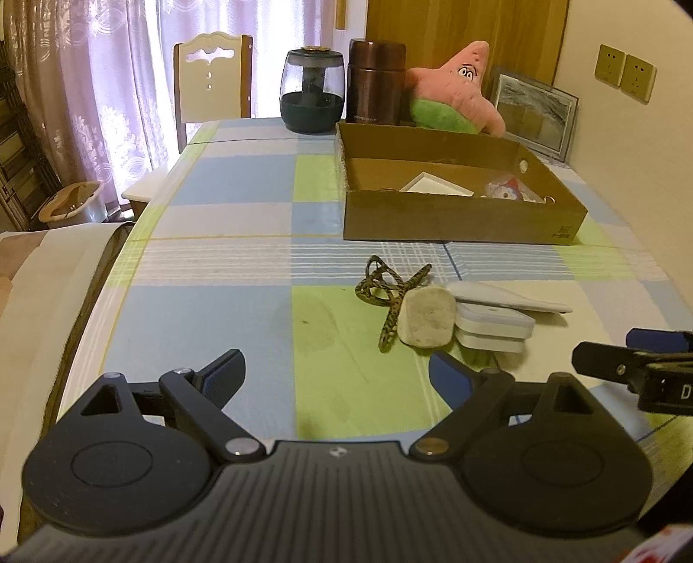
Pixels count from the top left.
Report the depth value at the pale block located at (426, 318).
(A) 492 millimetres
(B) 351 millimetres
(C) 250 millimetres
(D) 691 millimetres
(C) 250 millimetres
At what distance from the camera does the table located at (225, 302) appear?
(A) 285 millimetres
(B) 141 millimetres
(A) 285 millimetres
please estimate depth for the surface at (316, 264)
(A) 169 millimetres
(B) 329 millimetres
(B) 329 millimetres
